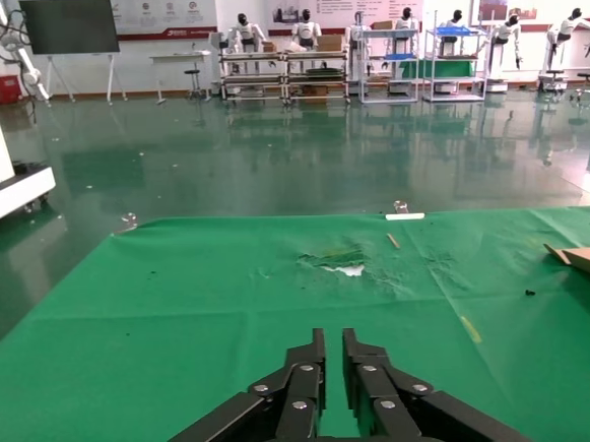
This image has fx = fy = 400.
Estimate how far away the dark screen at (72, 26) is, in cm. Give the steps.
Actual size ~ 104.2 cm
Edge pixels: (26, 28), (114, 25)
Apparent size = sqrt((114 - 26)**2 + (28 - 25)**2) = 88 px
Depth = focal length * actual size / apparent size = 400 * 104.2 / 88 = 473.6 cm
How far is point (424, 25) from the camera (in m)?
5.279
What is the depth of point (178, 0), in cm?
509.9
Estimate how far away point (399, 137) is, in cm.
368.6
